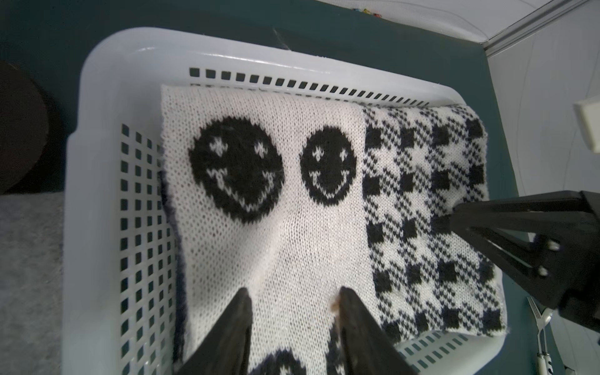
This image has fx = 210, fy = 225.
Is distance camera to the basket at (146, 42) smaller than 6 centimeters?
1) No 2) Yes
1) No
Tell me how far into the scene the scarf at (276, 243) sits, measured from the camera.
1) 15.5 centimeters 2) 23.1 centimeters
1) 15.5 centimeters
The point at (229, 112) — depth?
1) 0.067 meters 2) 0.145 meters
2) 0.145 meters
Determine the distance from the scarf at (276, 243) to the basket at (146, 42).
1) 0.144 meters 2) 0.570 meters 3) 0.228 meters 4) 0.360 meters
1) 0.144 meters
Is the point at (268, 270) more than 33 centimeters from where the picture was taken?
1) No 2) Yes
1) No
